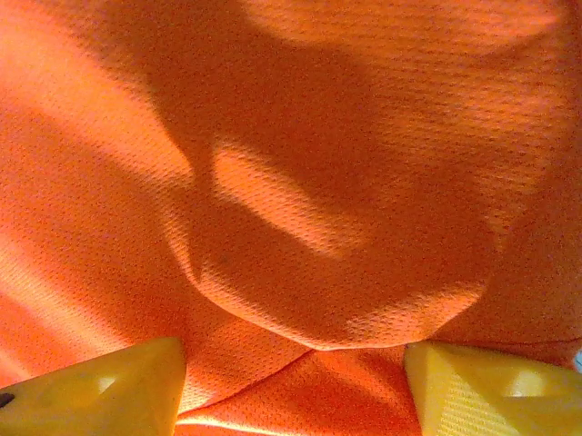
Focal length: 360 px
Let me know the depth of the spot at pixel (x=516, y=389). Reply in plain English. -> The spot at pixel (x=516, y=389) is at a depth of 0.071 m.
Work out how far the spot at pixel (x=208, y=46) is from the spot at pixel (x=265, y=91). Reply in plain English. -> Taking depth into account, the spot at pixel (x=208, y=46) and the spot at pixel (x=265, y=91) are 0.014 m apart.
From the camera, how far is the spot at pixel (x=125, y=416)? Reply in plain English. -> Looking through the camera, the spot at pixel (x=125, y=416) is about 0.062 m away.
how far between the spot at pixel (x=332, y=72) and the spot at pixel (x=296, y=42)
Reply in plain English. -> Between the spot at pixel (x=332, y=72) and the spot at pixel (x=296, y=42), the distance is 0.009 m.
Work out how far the spot at pixel (x=332, y=72) is from the camera's viewpoint. Reply in plain English. -> The estimated depth of the spot at pixel (x=332, y=72) from the camera is 0.069 m.
What's the depth of the spot at pixel (x=265, y=91) in this frame? Reply in plain English. -> In this image, the depth of the spot at pixel (x=265, y=91) is roughly 0.073 m.
